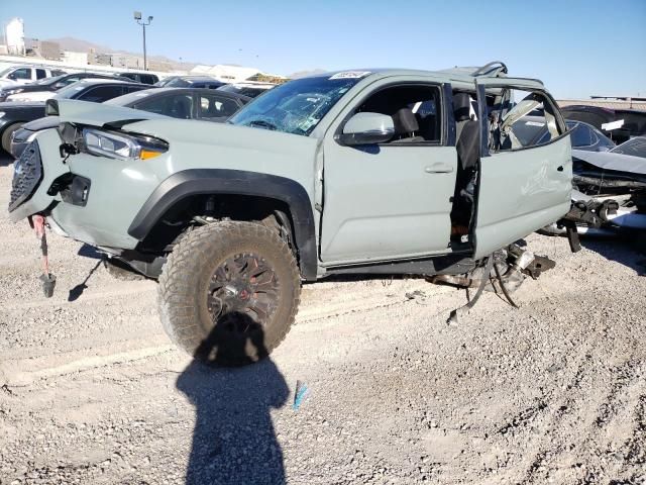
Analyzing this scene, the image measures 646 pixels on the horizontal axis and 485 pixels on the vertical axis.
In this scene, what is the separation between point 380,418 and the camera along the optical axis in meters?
2.84

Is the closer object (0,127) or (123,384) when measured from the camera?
(123,384)

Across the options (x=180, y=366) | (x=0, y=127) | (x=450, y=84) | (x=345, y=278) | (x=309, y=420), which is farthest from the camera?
(x=0, y=127)

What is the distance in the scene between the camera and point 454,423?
2836 mm

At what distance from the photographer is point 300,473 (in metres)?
2.37

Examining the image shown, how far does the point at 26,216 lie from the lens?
3.06 meters

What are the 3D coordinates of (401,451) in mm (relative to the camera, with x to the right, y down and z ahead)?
(407, 1083, 2582)

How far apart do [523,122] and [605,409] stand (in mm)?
4628

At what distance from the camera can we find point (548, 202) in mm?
4695

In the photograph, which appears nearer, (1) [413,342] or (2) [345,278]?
(1) [413,342]

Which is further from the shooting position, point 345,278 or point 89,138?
point 345,278

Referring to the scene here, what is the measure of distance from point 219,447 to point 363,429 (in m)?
0.78

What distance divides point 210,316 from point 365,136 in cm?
152

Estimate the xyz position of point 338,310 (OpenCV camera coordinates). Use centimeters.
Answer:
(14, 59, 430)

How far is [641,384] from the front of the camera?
331 cm

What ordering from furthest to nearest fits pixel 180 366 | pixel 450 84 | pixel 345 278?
pixel 345 278 → pixel 450 84 → pixel 180 366

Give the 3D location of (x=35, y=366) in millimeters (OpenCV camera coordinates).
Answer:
(-1805, 777, 3123)

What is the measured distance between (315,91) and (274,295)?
5.36 feet

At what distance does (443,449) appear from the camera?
261cm

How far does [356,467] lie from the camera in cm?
244

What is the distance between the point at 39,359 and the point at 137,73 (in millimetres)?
19759

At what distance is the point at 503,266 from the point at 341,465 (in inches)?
123

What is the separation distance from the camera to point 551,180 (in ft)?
15.1
